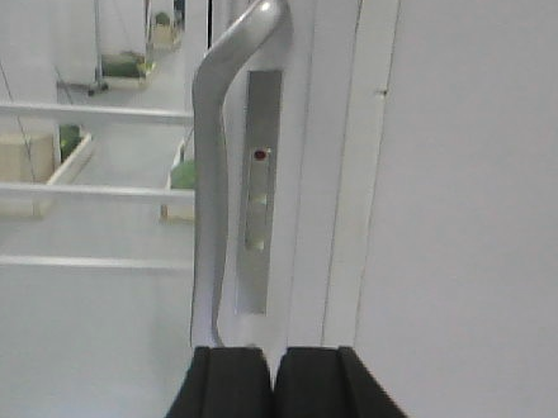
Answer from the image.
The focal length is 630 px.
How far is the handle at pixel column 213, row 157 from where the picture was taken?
0.438 m.
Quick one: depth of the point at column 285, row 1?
0.444 m.
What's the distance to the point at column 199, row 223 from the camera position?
0.454 m.
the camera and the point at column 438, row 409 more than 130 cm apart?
No.
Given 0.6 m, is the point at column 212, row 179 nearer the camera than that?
Yes.
